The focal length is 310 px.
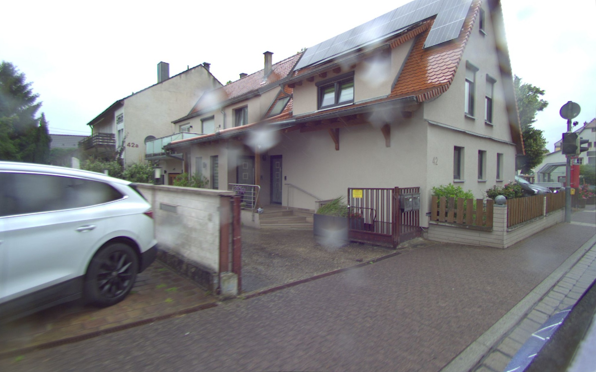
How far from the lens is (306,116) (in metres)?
9.52

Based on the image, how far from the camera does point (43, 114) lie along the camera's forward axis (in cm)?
3907

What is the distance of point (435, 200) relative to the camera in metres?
7.66

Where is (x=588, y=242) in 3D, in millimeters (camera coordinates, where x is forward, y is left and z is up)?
(7369, -6817, -1284)

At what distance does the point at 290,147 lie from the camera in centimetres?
1159

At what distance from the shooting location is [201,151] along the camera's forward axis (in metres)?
13.0

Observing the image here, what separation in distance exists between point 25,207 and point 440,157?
826 cm

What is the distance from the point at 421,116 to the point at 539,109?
2104 centimetres

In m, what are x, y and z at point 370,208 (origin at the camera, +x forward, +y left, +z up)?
(8.93, -2.08, -0.63)

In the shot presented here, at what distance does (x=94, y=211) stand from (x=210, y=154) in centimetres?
904

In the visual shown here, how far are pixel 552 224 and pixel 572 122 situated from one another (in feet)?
13.4

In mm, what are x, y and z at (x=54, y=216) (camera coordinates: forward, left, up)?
(3089, 2460, -299)

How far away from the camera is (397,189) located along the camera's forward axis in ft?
22.9

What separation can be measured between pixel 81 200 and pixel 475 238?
7.42 meters

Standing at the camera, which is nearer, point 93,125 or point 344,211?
point 344,211

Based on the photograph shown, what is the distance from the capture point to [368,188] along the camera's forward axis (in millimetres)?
9013

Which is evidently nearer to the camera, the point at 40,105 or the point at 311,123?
the point at 311,123

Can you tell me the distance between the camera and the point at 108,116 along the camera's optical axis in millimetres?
27614

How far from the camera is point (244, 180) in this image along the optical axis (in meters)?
12.0

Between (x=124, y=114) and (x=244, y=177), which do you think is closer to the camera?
(x=244, y=177)

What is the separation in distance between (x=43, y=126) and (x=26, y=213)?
4701 centimetres

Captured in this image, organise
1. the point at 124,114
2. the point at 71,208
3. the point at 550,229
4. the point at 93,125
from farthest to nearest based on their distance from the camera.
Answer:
the point at 93,125
the point at 124,114
the point at 550,229
the point at 71,208

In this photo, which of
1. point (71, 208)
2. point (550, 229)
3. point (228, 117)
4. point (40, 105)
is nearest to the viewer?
point (71, 208)
